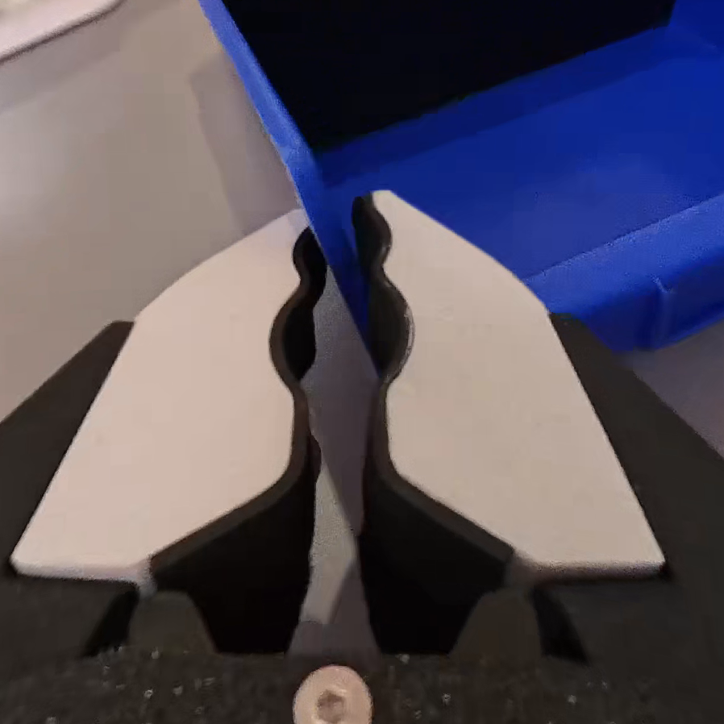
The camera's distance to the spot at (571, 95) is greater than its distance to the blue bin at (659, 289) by 11.2 centimeters.
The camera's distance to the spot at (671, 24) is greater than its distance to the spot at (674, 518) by 19.3 centimeters.
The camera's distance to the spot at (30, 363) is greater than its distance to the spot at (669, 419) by 16.3 centimeters.
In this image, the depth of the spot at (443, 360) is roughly 8.8 centimeters.
